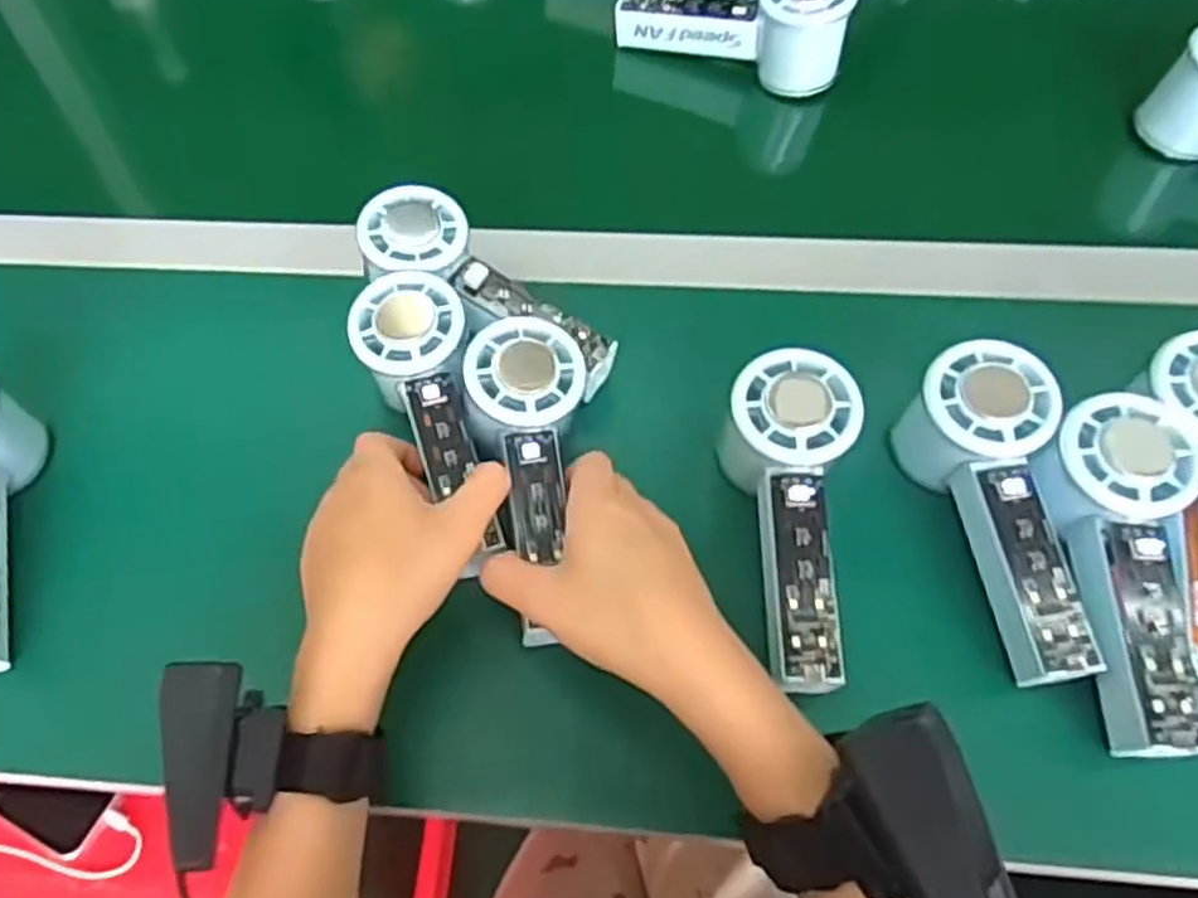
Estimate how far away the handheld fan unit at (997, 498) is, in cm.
40.3
